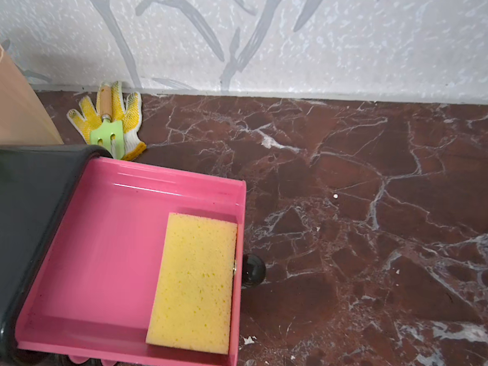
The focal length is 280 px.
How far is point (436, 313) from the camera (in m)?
0.312
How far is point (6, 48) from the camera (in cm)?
64.6
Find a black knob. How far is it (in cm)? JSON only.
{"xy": [253, 270], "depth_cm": 26.3}
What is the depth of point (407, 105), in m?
0.450
